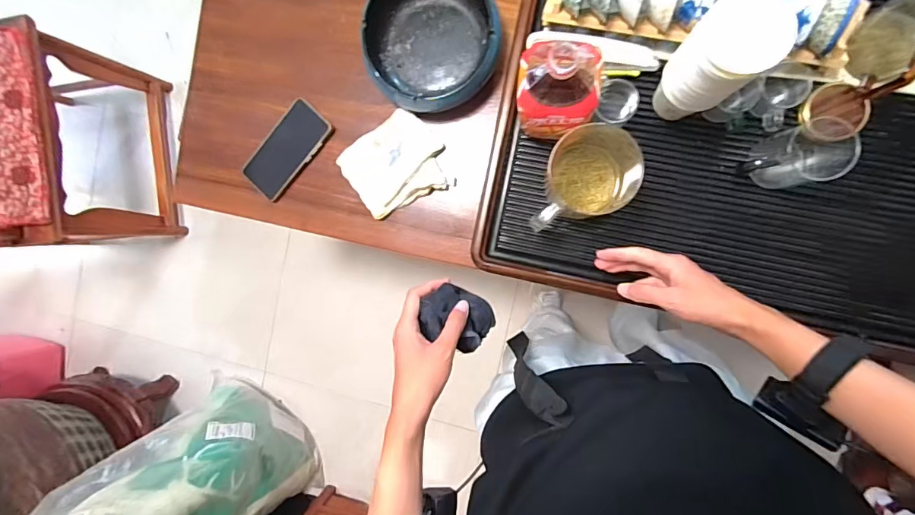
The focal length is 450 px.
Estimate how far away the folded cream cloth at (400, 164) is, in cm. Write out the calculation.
Edge pixels: (358, 195), (439, 136)
True size parallel to the image plane ≈ 15.8 cm
Size in pixels = √((439 − 358)² + (195 − 136)²) = 100 px
Distance from the camera = focal length × true size / size in pixels = 450 × 15.8 / 100 = 71.1 cm
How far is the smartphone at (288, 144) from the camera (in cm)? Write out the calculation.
Edge pixels: (318, 112), (258, 190)
True size parallel to the image plane ≈ 16.1 cm
Size in pixels = √((318 − 258)² + (190 − 112)²) = 98 px
Distance from the camera = focal length × true size / size in pixels = 450 × 16.1 / 98 = 73.9 cm
